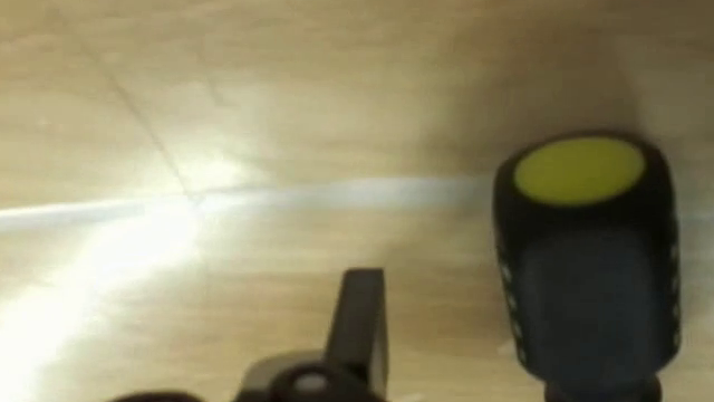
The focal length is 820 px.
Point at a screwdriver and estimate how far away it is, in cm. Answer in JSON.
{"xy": [596, 287], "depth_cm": 14.2}
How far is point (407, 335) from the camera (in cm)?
18.0
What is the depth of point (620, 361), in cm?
15.1
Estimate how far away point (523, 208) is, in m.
0.140
